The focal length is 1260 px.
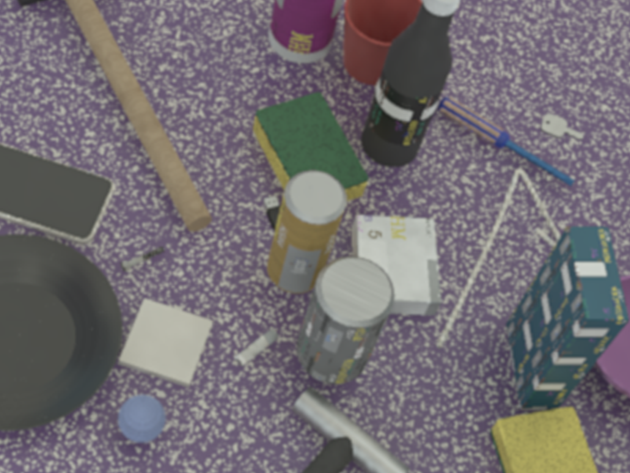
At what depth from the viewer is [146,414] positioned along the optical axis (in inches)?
41.15

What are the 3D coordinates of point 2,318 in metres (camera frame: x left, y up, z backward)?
(0.275, -0.072, -1.107)

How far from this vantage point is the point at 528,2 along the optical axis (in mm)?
1399

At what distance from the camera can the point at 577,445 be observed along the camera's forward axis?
3.627 ft

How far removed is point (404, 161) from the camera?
1.252 meters

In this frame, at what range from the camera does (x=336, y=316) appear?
40.42 inches

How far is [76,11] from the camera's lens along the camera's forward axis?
1.272m

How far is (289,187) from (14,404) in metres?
0.296

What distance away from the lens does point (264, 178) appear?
1.228m

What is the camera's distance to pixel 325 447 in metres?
1.076

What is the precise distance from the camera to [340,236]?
1208 millimetres

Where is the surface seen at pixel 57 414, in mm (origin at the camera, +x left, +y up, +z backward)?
(215, -148, -1053)

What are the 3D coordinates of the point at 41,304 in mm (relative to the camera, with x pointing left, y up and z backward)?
(243, -60, -1120)
